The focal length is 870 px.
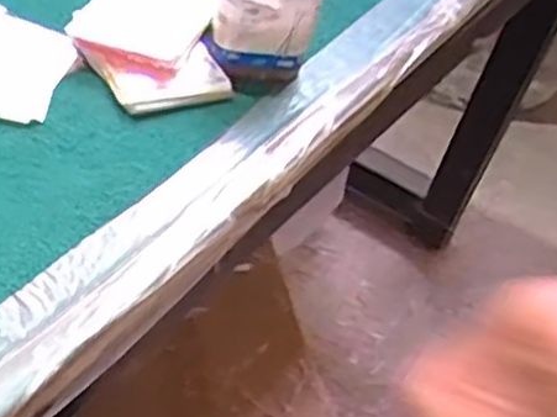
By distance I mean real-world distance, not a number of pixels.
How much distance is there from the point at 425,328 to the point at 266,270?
1.270 feet

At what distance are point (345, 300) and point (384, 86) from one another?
72.4 centimetres

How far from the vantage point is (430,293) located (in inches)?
54.73

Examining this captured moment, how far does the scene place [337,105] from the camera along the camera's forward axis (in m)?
0.602

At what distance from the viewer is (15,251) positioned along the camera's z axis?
0.448 m

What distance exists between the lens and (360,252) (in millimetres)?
1394

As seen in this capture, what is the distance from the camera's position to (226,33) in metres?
0.581

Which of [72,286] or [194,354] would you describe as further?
[194,354]

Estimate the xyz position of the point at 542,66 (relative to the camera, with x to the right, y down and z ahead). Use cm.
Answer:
(44.7, -24.4, 161.5)

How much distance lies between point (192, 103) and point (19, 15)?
5.92 inches

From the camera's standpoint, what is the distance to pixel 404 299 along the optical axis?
1.367m

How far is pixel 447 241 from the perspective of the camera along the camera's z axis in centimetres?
138.9

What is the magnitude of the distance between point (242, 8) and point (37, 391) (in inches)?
11.25

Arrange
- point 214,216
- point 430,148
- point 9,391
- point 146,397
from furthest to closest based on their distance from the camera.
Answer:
point 430,148 > point 146,397 > point 214,216 > point 9,391

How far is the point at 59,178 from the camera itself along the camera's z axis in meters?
0.496

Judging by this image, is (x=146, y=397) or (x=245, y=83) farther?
(x=146, y=397)

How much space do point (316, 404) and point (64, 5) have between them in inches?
19.32

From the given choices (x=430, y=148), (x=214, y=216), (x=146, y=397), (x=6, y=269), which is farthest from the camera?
(x=430, y=148)

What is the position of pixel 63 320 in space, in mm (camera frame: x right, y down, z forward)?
(-106, 56, 421)

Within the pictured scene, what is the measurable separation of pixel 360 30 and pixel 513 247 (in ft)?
3.015

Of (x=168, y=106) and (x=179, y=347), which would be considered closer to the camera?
(x=168, y=106)

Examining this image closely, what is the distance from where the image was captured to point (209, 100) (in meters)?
0.573

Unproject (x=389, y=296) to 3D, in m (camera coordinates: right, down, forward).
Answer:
(0.164, 0.134, 1.362)
